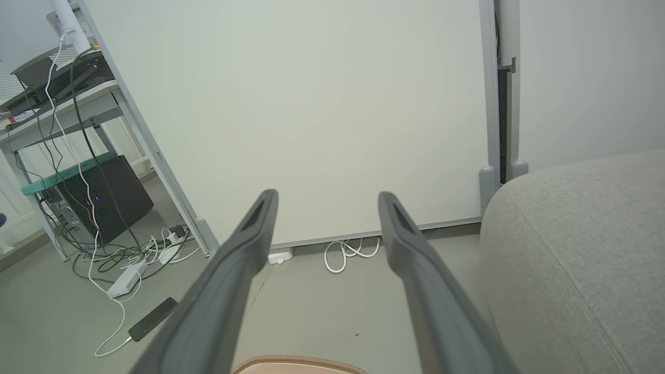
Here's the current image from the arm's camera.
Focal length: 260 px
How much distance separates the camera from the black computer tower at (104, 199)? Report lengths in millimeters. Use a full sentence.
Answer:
The camera's distance to the black computer tower at (104, 199) comes out to 1657mm.
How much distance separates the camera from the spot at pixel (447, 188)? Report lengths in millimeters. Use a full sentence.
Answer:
The camera's distance to the spot at pixel (447, 188) comes out to 737mm.
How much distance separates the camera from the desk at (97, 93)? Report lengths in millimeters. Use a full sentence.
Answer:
The camera's distance to the desk at (97, 93) comes out to 864mm.
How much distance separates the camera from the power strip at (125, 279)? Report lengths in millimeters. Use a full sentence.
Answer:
The camera's distance to the power strip at (125, 279) comes out to 1124mm.
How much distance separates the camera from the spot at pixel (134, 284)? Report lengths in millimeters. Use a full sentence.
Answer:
The camera's distance to the spot at pixel (134, 284) comes out to 1120mm.
